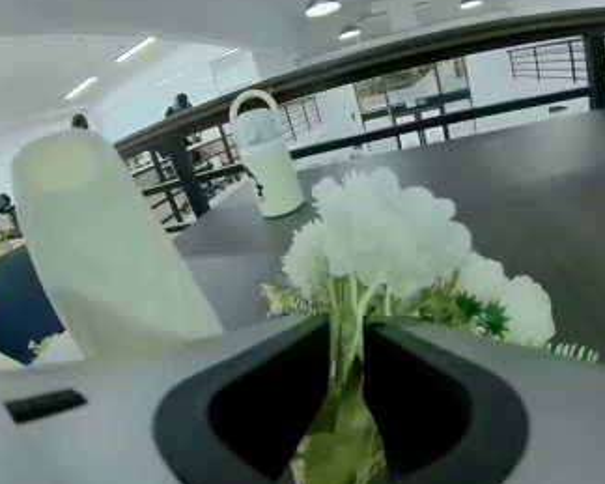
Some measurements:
farther-by point column 398, row 8 vs point column 142, row 0:
7.0 feet
farther-by point column 340, row 98 vs point column 234, row 19:
9.4 feet
farther-by point column 322, row 53 vs point column 376, row 70:
17.4 feet
camera depth of point column 501, row 167:
1.4 feet
line length point column 501, row 167 to point column 398, row 8:
21.0 feet
